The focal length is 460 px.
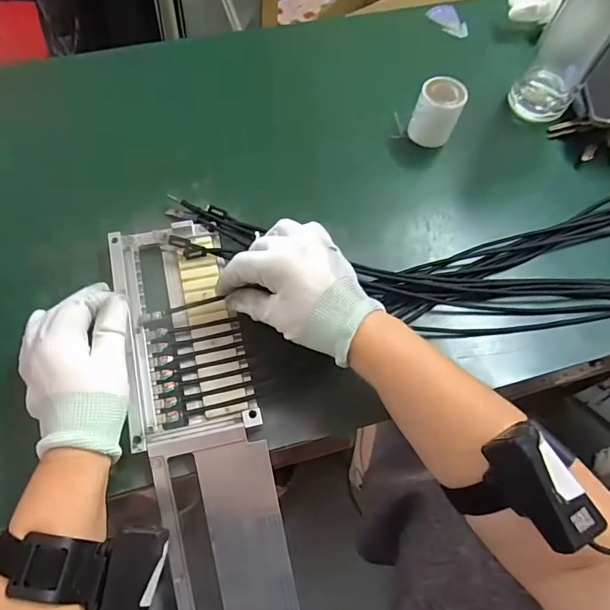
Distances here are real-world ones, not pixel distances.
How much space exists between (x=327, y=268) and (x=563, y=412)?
1.116 meters

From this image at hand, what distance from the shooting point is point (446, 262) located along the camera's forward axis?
0.453 meters

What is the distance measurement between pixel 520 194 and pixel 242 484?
0.431 m

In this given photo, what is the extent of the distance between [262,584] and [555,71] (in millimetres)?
602

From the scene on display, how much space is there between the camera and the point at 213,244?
0.428m

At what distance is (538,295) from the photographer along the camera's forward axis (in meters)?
0.454

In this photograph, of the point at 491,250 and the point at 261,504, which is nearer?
the point at 261,504

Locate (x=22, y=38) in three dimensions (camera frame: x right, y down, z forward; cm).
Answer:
(-68.6, -64.1, 109.9)

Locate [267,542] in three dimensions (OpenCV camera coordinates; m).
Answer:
(-0.029, 0.181, 0.335)

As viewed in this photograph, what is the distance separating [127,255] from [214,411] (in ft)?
0.544

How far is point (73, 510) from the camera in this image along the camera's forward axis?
10.79 inches

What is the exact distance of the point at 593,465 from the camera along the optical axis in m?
1.196

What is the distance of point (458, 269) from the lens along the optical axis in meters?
0.444

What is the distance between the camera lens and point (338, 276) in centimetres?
34.0

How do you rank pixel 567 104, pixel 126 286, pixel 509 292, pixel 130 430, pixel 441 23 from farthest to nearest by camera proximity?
pixel 441 23 > pixel 567 104 > pixel 509 292 > pixel 126 286 > pixel 130 430

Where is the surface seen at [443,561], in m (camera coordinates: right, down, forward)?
(0.110, 0.205, 0.360)

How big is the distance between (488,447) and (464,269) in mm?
209

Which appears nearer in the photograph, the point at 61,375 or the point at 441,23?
the point at 61,375

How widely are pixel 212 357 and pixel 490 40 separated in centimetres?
54.2

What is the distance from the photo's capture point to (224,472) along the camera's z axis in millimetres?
336

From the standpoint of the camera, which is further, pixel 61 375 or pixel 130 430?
pixel 130 430

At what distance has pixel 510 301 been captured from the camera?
0.451 m

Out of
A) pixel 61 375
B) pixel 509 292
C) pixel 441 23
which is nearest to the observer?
pixel 61 375
